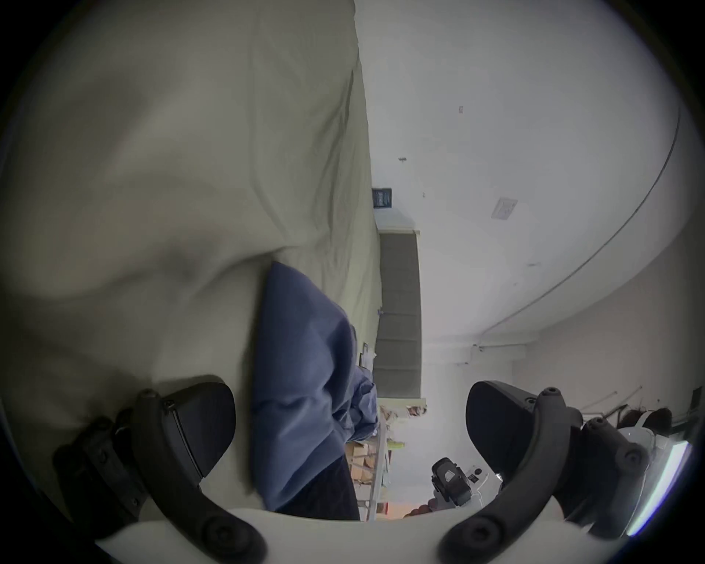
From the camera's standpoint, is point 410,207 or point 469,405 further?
point 410,207

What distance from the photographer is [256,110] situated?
7.4 cm

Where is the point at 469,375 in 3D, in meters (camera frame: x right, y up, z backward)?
(1.980, -1.577, -2.957)

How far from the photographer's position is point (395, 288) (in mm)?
1271

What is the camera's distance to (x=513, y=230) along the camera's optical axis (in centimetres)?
139.1

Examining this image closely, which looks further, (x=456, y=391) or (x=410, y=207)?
(x=456, y=391)

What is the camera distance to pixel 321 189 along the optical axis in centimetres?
20.0

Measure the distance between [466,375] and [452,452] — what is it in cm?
137.4

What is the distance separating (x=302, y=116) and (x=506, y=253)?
87.24 inches

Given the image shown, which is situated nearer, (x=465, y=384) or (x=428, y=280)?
(x=428, y=280)

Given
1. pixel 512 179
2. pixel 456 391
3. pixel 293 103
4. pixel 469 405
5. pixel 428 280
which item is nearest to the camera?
pixel 469 405

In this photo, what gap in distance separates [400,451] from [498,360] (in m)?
2.32

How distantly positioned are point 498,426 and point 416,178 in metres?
1.33

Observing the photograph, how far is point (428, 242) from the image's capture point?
165.4 cm

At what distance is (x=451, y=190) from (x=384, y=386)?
1255 millimetres

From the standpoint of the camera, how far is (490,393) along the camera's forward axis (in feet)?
0.21

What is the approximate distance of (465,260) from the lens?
6.131ft

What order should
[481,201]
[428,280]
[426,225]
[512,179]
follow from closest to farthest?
[512,179] < [481,201] < [426,225] < [428,280]

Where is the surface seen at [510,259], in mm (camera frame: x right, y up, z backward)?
(1626, 241, -1755)

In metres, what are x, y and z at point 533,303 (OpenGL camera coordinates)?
(2.521, -0.294, -2.189)

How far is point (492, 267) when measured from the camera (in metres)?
1.91

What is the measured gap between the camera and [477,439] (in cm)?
6.1

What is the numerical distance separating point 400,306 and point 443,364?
2522 mm
